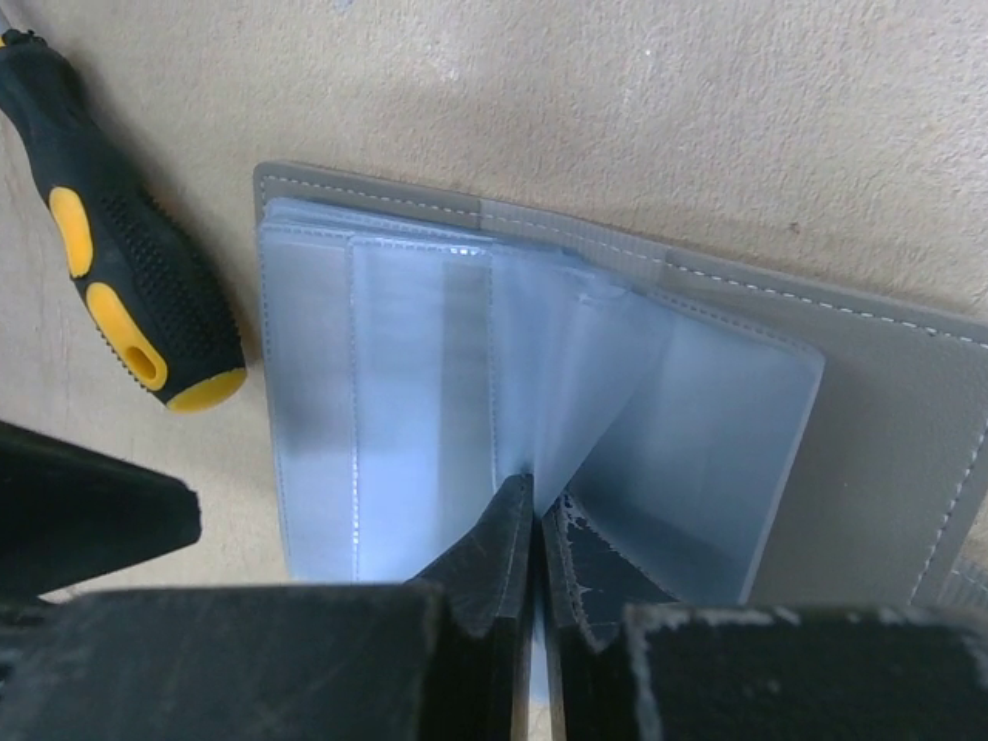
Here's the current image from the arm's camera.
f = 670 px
What distance along the pointing axis separates the jaws from the black-and-yellow screwdriver, in centimeters?
=> 4.5 centimetres
The black-and-yellow screwdriver right of the gripper? Return a boolean.
=> false
